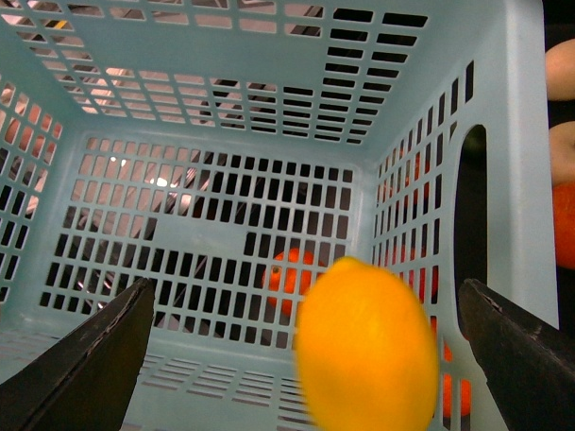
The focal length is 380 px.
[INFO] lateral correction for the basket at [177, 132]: left
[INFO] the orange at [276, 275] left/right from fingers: left 0.6 centimeters
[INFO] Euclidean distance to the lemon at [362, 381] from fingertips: 8.5 centimeters
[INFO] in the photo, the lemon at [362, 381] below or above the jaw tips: below
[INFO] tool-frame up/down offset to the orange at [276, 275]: down 16.2 centimeters
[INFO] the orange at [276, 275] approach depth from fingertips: 20.0 centimeters
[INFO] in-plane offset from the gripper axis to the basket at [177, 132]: left 10.8 centimeters and down 5.6 centimeters
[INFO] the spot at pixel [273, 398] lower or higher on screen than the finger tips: lower
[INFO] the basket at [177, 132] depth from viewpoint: 38.7 centimeters
